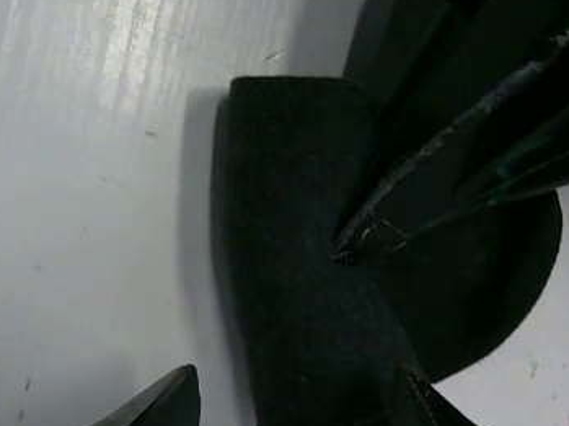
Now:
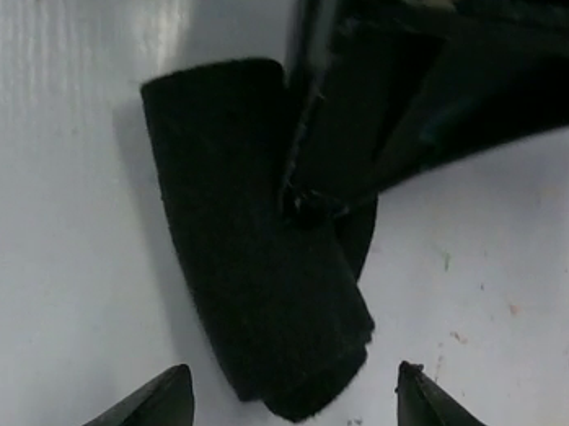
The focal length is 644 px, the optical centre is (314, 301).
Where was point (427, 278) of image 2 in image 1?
[516, 383]
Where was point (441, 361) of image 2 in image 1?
out of view
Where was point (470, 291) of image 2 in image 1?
[545, 399]
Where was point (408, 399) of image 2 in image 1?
on the gripper
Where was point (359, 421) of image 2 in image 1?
out of view
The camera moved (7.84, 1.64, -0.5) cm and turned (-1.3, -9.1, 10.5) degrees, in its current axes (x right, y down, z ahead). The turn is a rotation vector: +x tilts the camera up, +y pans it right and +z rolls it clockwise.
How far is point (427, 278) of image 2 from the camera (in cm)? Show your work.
Same point in image 1: (516, 383)
Lens distortion: small
With the camera's turn undone = (516, 383) rotated by (1.3, 9.1, -10.5) degrees = (646, 323)
Shift in x = 646 - 427 = 219 px
Pixels from centre = 646 - 314 = 332 px
Depth = (focal length · move right - pixels from centre · move ahead) / shift = (644 · 7.84 - 332 · (-0.5)) / 219 = (5048.96 - (-166)) / 219 = 5214.96 / 219 = 23.8 cm
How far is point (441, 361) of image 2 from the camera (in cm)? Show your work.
Same point in image 1: out of view, so can't triangulate
Estimated depth ≈ 24.6 cm
